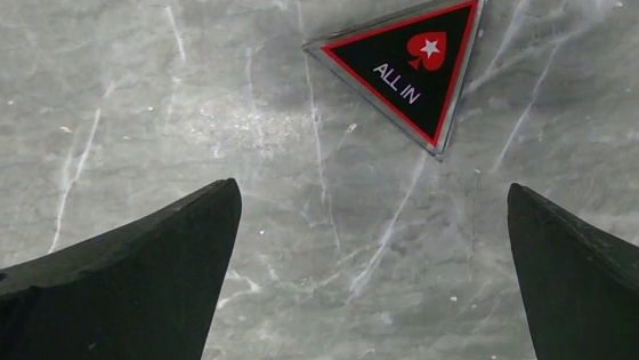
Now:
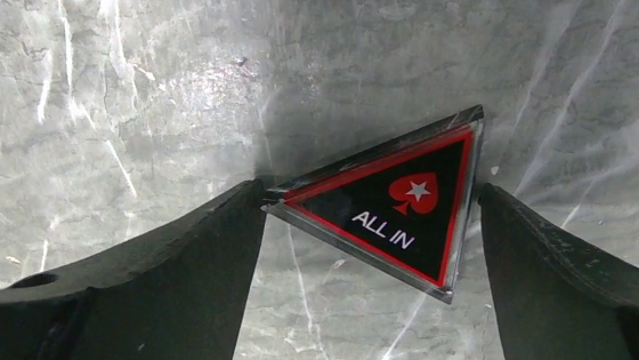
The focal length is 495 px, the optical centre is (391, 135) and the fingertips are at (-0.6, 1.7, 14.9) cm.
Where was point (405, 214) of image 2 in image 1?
[416, 69]
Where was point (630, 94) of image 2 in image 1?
out of view
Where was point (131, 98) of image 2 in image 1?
out of view
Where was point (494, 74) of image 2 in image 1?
out of view
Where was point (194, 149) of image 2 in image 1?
[239, 14]
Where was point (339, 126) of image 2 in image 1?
out of view
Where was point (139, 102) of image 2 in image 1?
out of view
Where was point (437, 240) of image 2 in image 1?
[439, 98]
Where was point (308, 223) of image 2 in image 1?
[337, 70]
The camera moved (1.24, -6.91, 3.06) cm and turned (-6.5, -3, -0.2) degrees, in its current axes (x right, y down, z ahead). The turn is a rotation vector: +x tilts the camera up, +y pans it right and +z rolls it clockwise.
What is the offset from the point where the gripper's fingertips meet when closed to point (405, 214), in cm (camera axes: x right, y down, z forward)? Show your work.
Same point in image 1: (416, 69)
Lens distortion: small
Without the rotation = (416, 69) rotated by (6.5, 3, 0.2) degrees = (443, 10)
Disparity in y = 10 − 214 = -204 px
Pixels from centre = 10 − 135 = -125 px
Depth = (focal length × move down − pixels from centre × move ahead) / disparity = (495 × (-6.91) − (-125) × 3.06) / (-204) = (-3420.45 − (-382.5)) / (-204) = -3037.95 / (-204) = 14.9 cm
Right of the camera = (x − centre x) × depth / focal length = (405 − 391) × 14.9 / 495 = 0.4 cm
Down from the camera = (y − centre y) × depth / focal length = (214 − 135) × 14.9 / 495 = 2.4 cm
From the fingertips = (right, down, depth) − fingertips = (0.4, 2.4, 14.9) − (-0.6, 1.7, 14.9) = (1.0, 0.7, 0.0) cm
Would closing now pinch that exact spot? yes
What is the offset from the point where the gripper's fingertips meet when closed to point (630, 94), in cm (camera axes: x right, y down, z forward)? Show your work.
Same point in image 1: out of view, so can't triangulate
Estimated depth ≈ 13.4 cm
Right of the camera = (x − centre x) × depth / focal length = (630 − 391) × 13.4 / 495 = 6.5 cm
Down from the camera = (y − centre y) × depth / focal length = (94 − 135) × 13.4 / 495 = -1.1 cm
From the fingertips = (right, down, depth) − fingertips = (6.5, -1.1, 13.4) − (-0.6, 1.7, 14.9) = (7.1, -2.8, -1.5) cm
Would closing now pinch that exact spot? no
